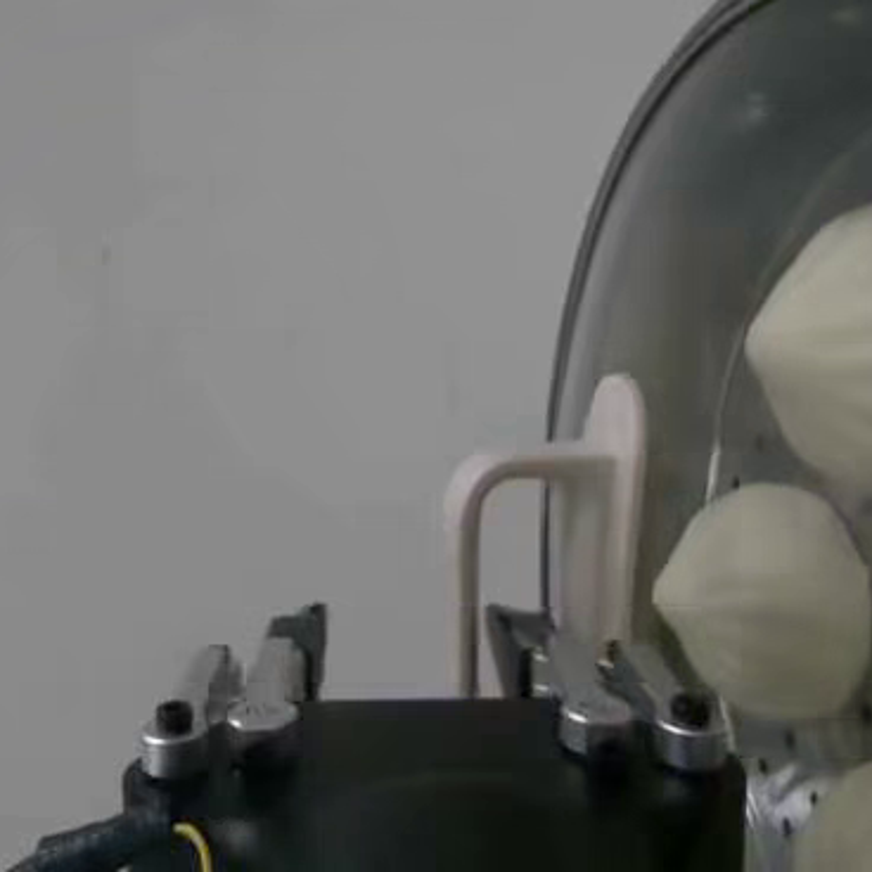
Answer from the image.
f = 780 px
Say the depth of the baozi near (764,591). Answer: Its depth is about 23.9 centimeters.
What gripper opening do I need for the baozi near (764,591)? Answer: 6.2 centimeters or so.
